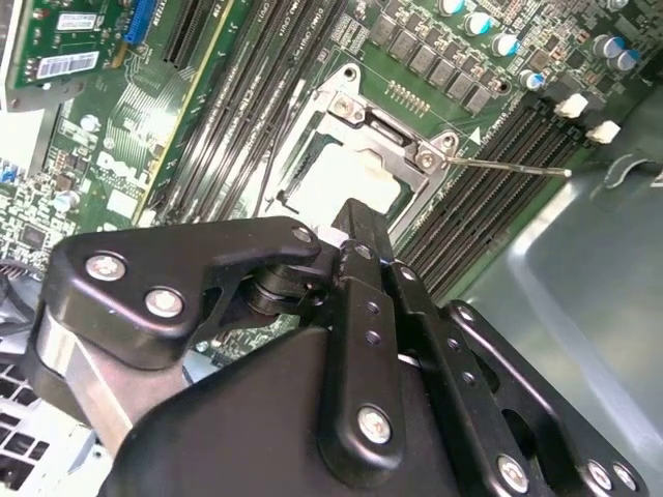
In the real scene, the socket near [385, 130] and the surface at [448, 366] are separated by 0.13 m, point to point.
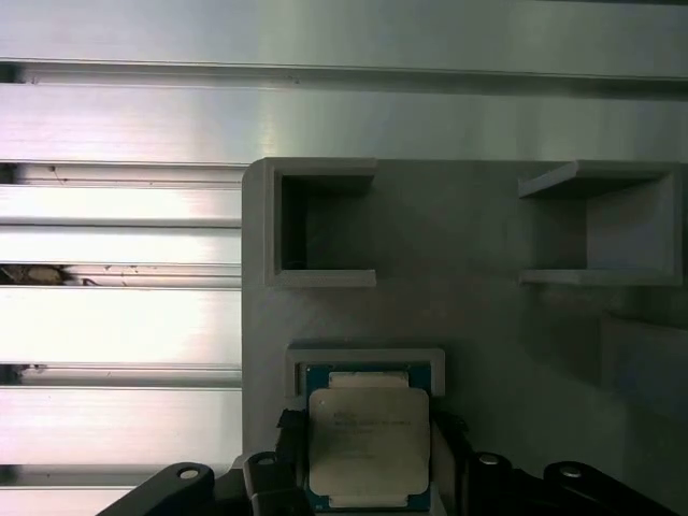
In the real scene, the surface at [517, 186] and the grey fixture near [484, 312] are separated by 0.05 m, point to point.
